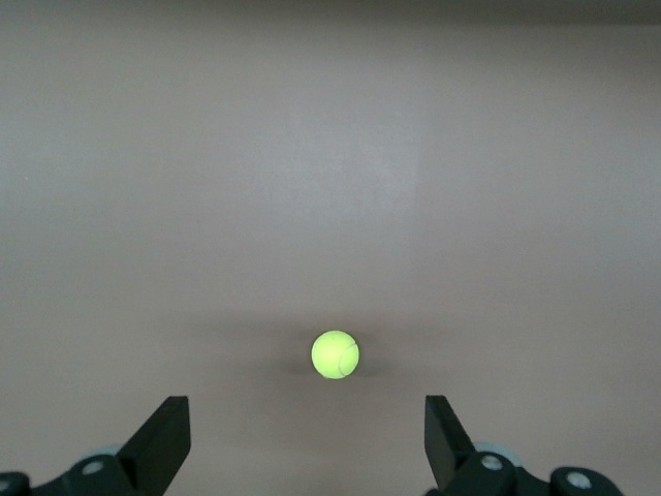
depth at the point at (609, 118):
558 millimetres
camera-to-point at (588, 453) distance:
594 millimetres
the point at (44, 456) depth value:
618 millimetres
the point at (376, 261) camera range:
582 millimetres
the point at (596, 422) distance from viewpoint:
591 millimetres
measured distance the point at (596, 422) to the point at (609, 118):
443 millimetres
